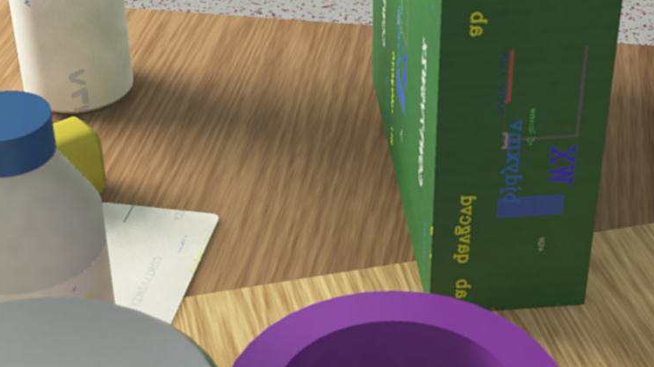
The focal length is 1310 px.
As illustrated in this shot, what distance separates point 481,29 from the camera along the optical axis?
0.435m

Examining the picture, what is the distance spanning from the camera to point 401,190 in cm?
56.3

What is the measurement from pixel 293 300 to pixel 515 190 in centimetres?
10.0

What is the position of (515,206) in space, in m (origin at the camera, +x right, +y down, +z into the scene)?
(0.069, 0.008, 0.478)

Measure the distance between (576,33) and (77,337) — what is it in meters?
0.231

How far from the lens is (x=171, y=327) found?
0.274 meters

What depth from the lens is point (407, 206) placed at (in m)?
0.549

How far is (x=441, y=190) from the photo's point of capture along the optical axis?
0.470m

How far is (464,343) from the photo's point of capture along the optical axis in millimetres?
423

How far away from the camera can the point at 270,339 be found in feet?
1.383

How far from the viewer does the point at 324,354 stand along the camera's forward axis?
427 millimetres

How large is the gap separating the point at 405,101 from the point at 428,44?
0.245ft

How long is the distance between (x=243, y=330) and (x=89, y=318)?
0.738 feet

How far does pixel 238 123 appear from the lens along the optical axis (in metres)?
0.623

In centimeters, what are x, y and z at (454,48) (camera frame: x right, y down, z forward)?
(4.3, -4.5, 43.8)

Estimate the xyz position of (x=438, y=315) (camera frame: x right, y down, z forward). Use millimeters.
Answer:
(37, 43, 430)
